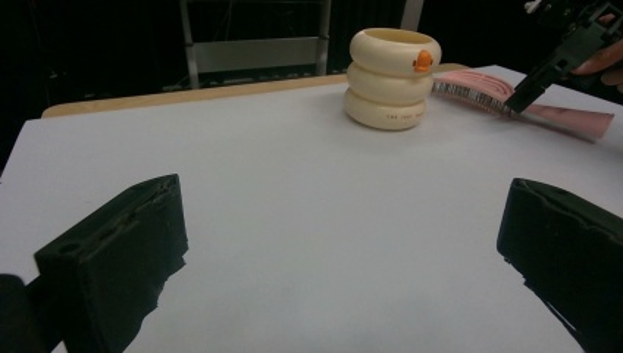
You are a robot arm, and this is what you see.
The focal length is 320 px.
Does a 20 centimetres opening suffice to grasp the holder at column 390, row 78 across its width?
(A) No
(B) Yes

(B)

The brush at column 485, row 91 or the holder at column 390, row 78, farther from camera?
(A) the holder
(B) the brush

(B)

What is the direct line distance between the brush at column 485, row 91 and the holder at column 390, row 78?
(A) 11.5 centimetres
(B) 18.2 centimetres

(B)

